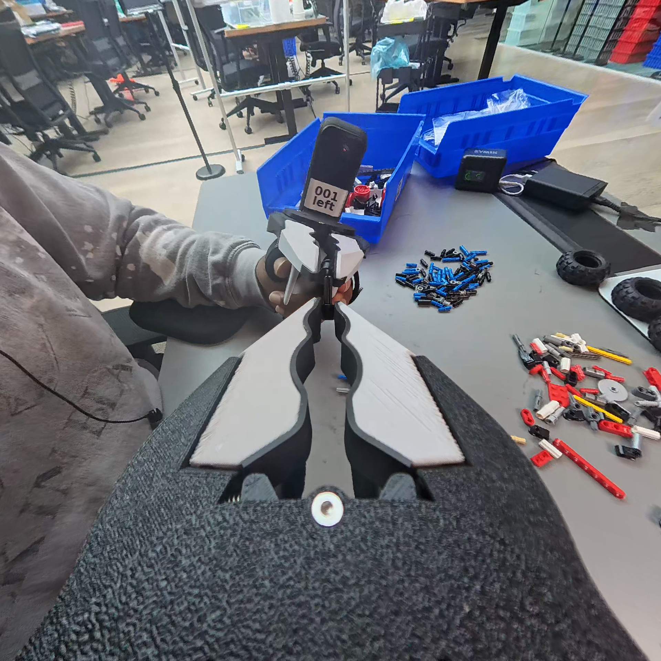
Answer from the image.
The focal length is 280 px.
### how much farther is the spot at (x=573, y=51) compared to the red beam located at (x=590, y=468)
Answer in cm. A rough figure will do. Answer in JSON.
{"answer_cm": 338}

### What's the camera's distance to the grey table located at (x=447, y=357) in cm? A rough figure will do. Answer in JSON.
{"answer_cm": 32}

### What's the distance between the grey sleeve located at (x=107, y=232) and the grey table located at (x=447, y=357) in cm? A rough figure will do. Answer in JSON.
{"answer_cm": 43}

### Estimate the camera's range to the spot at (x=627, y=387). Answer in cm. A rough figure will do. Answer in JSON.
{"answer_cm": 28}

### What depth would a depth sensor at the camera report for the spot at (x=208, y=373) in cm? A rough figure will do. Answer in JSON.
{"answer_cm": 33}

### Along the viewing direction, how far away is the grey sleeve located at (x=107, y=232) in cm? A rough figure will do. Answer in JSON.
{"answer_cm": 34}

### Tell me how far into the scene the spot at (x=54, y=266) sits, measured from the camera. Answer in cm. A rough figure will do. Answer in JSON.
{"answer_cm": 26}

